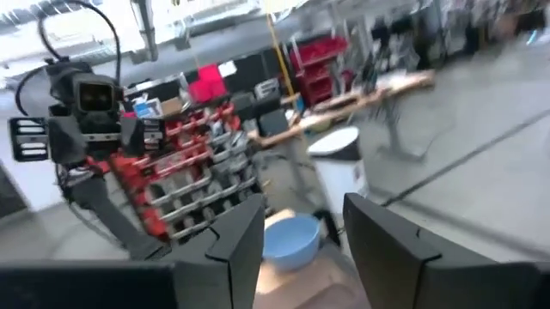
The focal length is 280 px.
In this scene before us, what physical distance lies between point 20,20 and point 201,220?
3.08 meters

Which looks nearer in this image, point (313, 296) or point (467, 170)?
point (313, 296)

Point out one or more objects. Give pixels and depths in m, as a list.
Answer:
- blue bowl (288, 240): 0.677 m

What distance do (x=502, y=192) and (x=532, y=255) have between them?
0.63 m

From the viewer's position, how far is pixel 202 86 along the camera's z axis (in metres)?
2.14

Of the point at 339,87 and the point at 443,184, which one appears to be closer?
the point at 443,184

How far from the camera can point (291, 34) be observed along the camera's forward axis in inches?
183.45

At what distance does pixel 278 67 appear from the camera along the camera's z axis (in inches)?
181.09

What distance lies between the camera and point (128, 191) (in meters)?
2.40

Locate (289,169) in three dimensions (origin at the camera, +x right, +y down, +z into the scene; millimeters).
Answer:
(170, 176, 3651)

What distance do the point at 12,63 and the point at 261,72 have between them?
10.804 ft

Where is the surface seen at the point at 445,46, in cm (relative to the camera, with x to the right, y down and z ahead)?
(299.9, -193.9, 486.6)

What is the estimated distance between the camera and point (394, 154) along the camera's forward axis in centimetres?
308.8

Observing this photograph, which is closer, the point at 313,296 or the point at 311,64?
the point at 313,296

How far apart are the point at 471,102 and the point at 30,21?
5.51 metres

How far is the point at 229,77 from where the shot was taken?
4.44 metres

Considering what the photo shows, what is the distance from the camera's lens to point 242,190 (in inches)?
91.84

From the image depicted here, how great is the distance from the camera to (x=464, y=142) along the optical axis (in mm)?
2785
